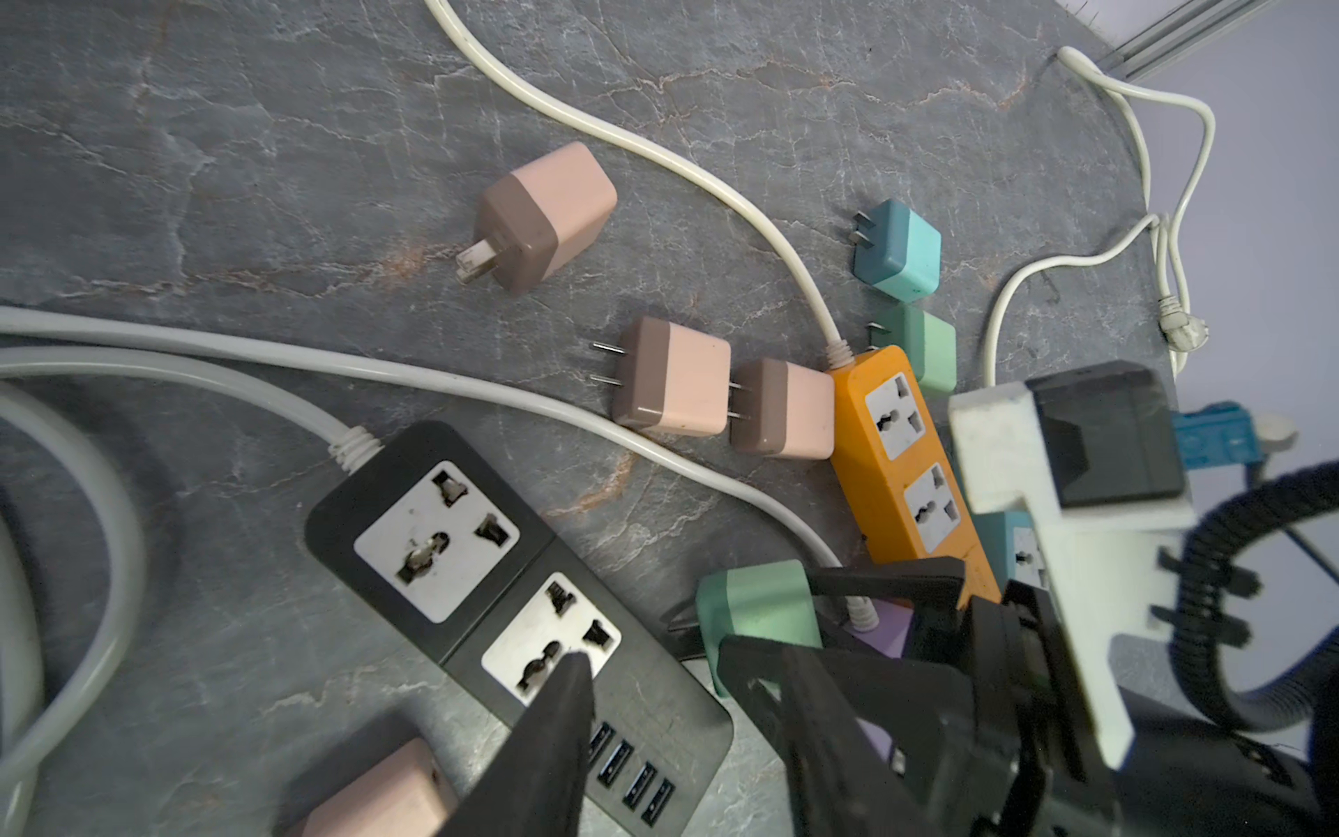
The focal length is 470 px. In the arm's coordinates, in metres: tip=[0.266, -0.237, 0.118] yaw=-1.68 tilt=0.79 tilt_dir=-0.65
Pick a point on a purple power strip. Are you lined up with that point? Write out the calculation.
Purple power strip: pixel (887, 629)
Spot straight below the gripper: (571, 612)
Offset right in the picture ≈ 0.159 m
Offset up in the picture ≈ -0.023 m
Picture right, in the arm's axes = (cos(yaw), sin(yaw)) = (cos(-1.68), sin(-1.68)) = (-0.109, -0.994)
Picture up, in the arm's axes = (-sin(yaw), cos(yaw)) = (0.994, -0.109)
Move = offset right × picture right + offset up × picture up = 0.159 × (-0.109, -0.994) + (-0.023) × (0.994, -0.109) = (-0.040, -0.156) m
Target = tip + move = (0.266, -0.237) + (-0.040, -0.156) = (0.226, -0.393) m
Distance to move = √((-0.040)² + (-0.156)²) = 0.161 m
Lined up (within 0.02 m)? 0.161 ≥ 0.02, so no
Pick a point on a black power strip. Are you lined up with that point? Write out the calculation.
Black power strip: pixel (507, 580)
Spot straight below the gripper: (571, 612)
Offset right in the picture ≈ -0.021 m
Offset up in the picture ≈ 0.011 m
Picture right, in the arm's axes = (cos(yaw), sin(yaw)) = (cos(-1.68), sin(-1.68)) = (-0.109, -0.994)
Picture up, in the arm's axes = (-sin(yaw), cos(yaw)) = (0.994, -0.109)
Move = offset right × picture right + offset up × picture up = -0.021 × (-0.109, -0.994) + 0.011 × (0.994, -0.109) = (0.013, 0.020) m
Target = tip + move = (0.266, -0.237) + (0.013, 0.020) = (0.279, -0.217) m
Distance to move = √(0.013² + 0.020²) = 0.024 m
Lined up (within 0.02 m)? 0.024 ≥ 0.02, so no
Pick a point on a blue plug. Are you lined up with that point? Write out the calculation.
Blue plug: pixel (897, 249)
Spot straight below the gripper: (571, 612)
Offset right in the picture ≈ 0.179 m
Offset up in the picture ≈ 0.165 m
Picture right, in the arm's axes = (cos(yaw), sin(yaw)) = (cos(-1.68), sin(-1.68)) = (-0.109, -0.994)
Picture up, in the arm's axes = (-sin(yaw), cos(yaw)) = (0.994, -0.109)
Move = offset right × picture right + offset up × picture up = 0.179 × (-0.109, -0.994) + 0.165 × (0.994, -0.109) = (0.144, -0.196) m
Target = tip + move = (0.266, -0.237) + (0.144, -0.196) = (0.410, -0.433) m
Distance to move = √(0.144² + (-0.196)²) = 0.243 m
Lined up (within 0.02 m)? 0.243 ≥ 0.02, so no
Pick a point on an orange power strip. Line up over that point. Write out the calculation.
Orange power strip: pixel (897, 448)
Spot straight below the gripper: (571, 612)
Offset right in the picture ≈ 0.164 m
Offset up in the picture ≈ 0.059 m
Picture right, in the arm's axes = (cos(yaw), sin(yaw)) = (cos(-1.68), sin(-1.68)) = (-0.109, -0.994)
Picture up, in the arm's axes = (-sin(yaw), cos(yaw)) = (0.994, -0.109)
Move = offset right × picture right + offset up × picture up = 0.164 × (-0.109, -0.994) + 0.059 × (0.994, -0.109) = (0.041, -0.169) m
Target = tip + move = (0.266, -0.237) + (0.041, -0.169) = (0.307, -0.406) m
Distance to move = √(0.041² + (-0.169)²) = 0.174 m
Lined up before the move (within 0.02 m)? 0.174 ≥ 0.02, so no
